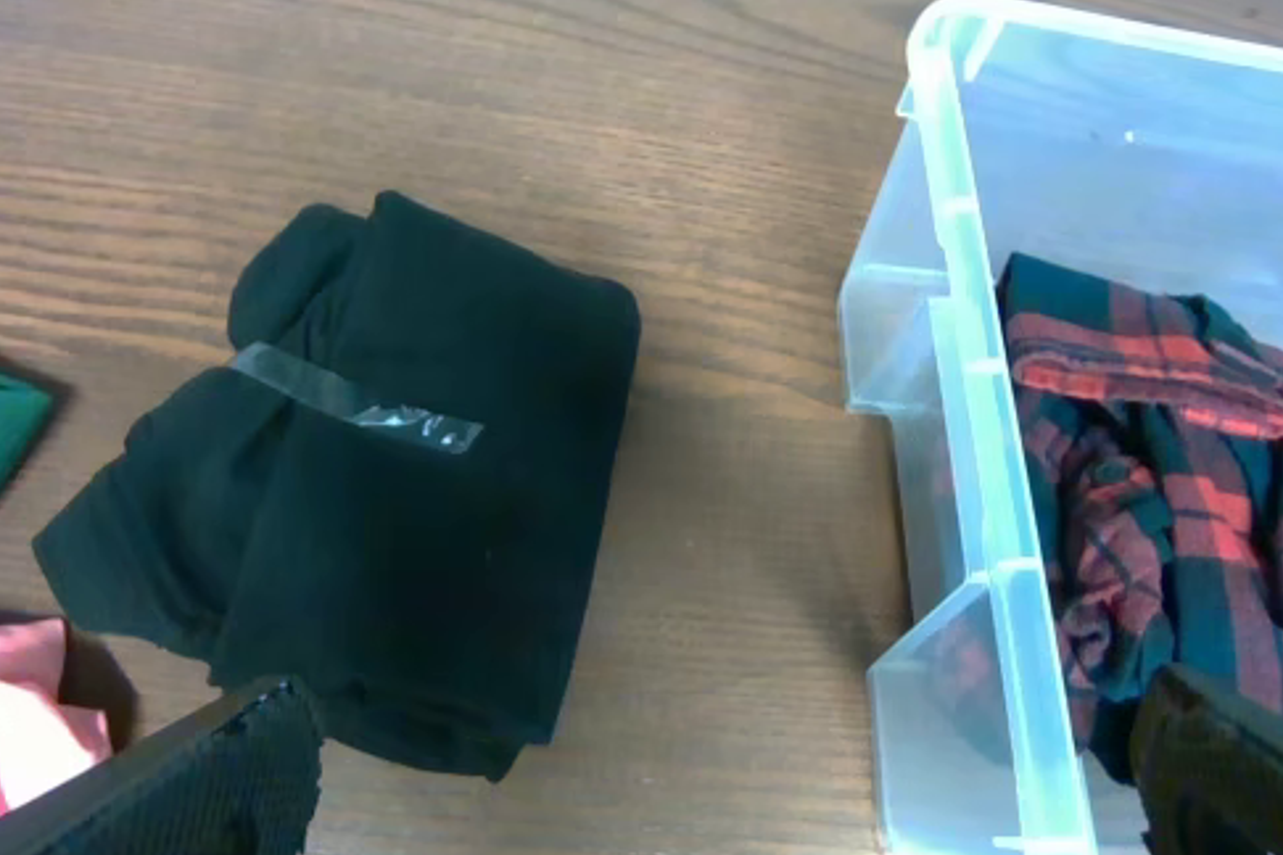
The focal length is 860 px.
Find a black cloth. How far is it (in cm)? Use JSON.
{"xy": [336, 555], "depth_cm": 24.3}
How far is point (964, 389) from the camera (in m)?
0.210
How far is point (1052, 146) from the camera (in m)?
0.316
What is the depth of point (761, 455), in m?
0.341
